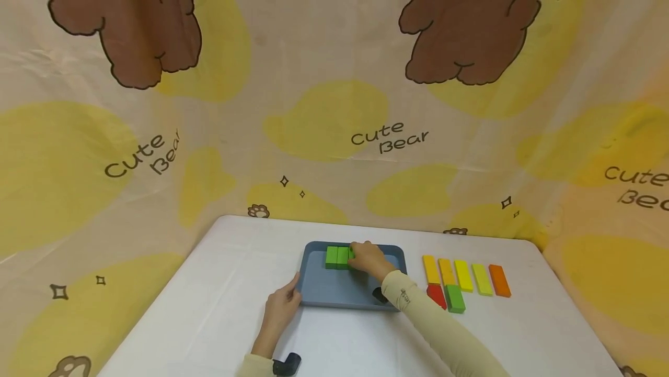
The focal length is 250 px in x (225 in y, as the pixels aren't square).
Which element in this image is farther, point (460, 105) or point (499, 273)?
point (499, 273)

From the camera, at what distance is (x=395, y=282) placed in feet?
1.557

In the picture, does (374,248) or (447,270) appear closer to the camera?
(374,248)

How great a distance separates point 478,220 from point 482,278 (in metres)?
0.183

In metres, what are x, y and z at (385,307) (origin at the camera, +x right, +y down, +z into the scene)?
(0.112, 0.315, 0.585)

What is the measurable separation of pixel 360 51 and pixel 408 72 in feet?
0.355

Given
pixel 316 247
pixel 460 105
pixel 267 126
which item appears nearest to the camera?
pixel 460 105

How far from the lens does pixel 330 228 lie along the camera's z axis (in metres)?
0.808

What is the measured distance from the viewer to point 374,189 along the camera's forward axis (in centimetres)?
69.8

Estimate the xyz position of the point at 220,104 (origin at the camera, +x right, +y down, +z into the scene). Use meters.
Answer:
(-0.275, -0.218, 0.579)

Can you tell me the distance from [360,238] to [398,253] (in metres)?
0.120

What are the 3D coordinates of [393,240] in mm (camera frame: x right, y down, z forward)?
(170, 180, 759)

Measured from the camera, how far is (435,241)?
75.0 cm

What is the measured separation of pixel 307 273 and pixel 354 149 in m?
0.383

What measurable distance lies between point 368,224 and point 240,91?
535mm

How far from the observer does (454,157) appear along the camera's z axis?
61.4 cm

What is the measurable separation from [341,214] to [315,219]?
9.7 cm

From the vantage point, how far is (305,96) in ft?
1.827

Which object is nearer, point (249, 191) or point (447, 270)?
point (447, 270)

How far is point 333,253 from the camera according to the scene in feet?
2.227

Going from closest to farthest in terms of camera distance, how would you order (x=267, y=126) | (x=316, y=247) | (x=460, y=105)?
(x=460, y=105), (x=267, y=126), (x=316, y=247)

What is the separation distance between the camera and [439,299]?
0.575m

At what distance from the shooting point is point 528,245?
738 millimetres
